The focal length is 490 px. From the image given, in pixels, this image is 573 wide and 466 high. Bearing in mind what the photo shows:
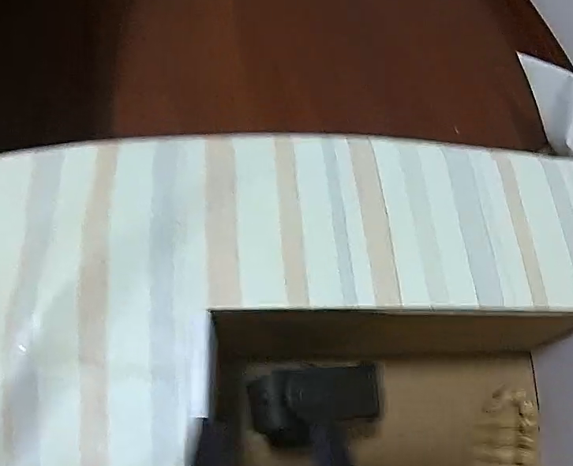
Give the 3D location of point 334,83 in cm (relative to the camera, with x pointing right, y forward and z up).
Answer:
(9.6, 93.2, 30.0)

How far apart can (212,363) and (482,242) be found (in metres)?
0.177

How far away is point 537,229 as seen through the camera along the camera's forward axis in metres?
0.279

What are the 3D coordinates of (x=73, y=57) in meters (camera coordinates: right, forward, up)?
(-0.439, 0.906, 0.385)

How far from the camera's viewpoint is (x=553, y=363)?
0.217 meters

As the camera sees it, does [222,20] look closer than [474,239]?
No

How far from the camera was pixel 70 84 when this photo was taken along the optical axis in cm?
87.1

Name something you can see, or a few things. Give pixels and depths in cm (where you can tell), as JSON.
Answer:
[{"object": "striped cloth", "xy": [23, 322], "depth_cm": 21.8}, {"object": "black band", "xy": [315, 393]}, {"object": "bracelet", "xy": [504, 464]}]

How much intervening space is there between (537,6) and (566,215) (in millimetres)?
1068

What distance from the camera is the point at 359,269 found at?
0.251m

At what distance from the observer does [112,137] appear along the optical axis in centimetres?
82.1

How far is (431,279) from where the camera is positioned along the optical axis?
0.254m

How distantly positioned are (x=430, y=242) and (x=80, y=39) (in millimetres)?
953

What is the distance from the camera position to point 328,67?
95.2 cm

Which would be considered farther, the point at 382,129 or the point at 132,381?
the point at 382,129

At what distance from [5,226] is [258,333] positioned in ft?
0.535

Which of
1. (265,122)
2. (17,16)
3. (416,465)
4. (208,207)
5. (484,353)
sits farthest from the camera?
(17,16)

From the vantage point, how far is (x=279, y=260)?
249mm
